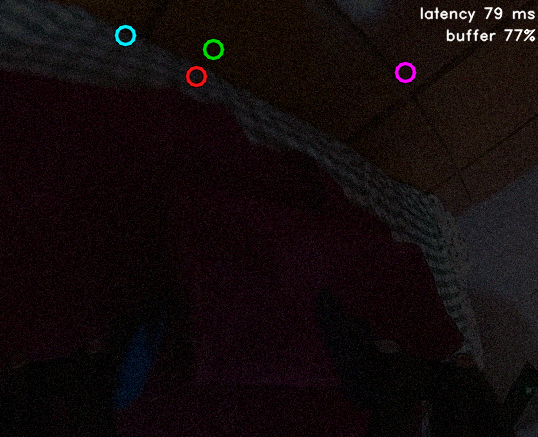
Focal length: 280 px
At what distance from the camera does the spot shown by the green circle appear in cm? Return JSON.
{"value_cm": 29.6}
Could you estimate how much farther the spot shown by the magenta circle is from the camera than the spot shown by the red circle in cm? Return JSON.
{"value_cm": 12.4}
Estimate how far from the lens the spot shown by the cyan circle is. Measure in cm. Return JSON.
{"value_cm": 21.0}
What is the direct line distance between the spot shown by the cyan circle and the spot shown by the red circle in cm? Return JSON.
{"value_cm": 9.2}
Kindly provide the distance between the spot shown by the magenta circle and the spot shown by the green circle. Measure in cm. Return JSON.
{"value_cm": 29.4}
